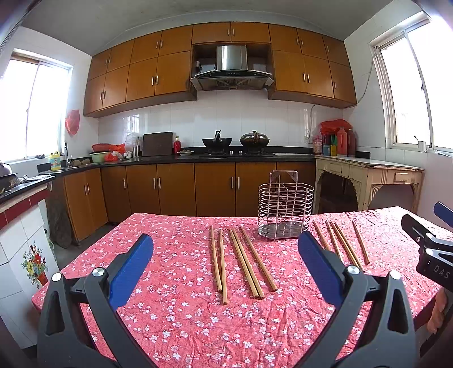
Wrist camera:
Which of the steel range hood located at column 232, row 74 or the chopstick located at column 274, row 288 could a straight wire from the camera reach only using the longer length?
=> the steel range hood
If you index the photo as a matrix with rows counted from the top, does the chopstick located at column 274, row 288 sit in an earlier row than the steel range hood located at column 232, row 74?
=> no
